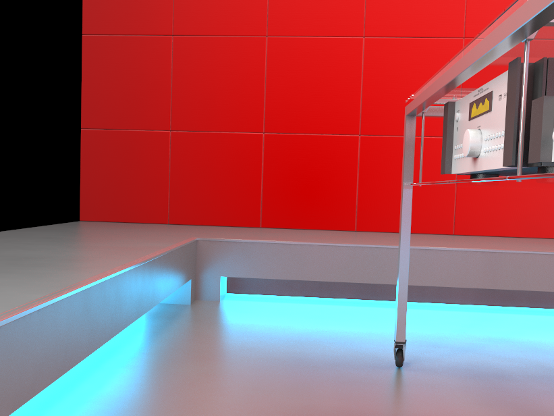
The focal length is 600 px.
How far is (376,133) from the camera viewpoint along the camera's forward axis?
3.13 meters

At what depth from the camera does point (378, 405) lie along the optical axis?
1280 millimetres

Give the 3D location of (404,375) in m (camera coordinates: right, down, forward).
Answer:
(0.32, 0.42, 1.51)

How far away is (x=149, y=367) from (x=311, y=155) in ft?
6.15

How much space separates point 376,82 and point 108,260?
197 cm

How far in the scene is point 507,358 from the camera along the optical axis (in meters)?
1.70

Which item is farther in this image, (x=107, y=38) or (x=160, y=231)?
(x=107, y=38)

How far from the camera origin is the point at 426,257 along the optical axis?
2.34 meters

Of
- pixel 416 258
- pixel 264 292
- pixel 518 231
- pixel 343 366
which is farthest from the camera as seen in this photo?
pixel 518 231

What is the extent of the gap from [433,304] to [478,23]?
58.7 inches

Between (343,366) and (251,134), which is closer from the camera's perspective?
(343,366)

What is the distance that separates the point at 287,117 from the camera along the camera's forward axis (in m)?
3.15

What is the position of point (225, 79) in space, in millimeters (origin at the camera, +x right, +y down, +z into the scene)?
(-275, -676, 3165)

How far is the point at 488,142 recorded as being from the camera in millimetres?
963

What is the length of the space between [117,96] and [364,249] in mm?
1651

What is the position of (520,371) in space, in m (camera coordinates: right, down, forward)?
(0.64, 0.43, 1.58)

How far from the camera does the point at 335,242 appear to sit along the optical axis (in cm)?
238

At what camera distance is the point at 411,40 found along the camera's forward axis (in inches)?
122

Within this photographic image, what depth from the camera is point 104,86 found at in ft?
10.5

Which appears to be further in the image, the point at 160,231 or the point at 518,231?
the point at 518,231

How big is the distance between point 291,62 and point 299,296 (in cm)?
127

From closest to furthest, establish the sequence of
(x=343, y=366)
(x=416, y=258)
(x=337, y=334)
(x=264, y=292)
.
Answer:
(x=343, y=366)
(x=337, y=334)
(x=416, y=258)
(x=264, y=292)

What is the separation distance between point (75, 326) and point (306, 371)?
0.62 metres
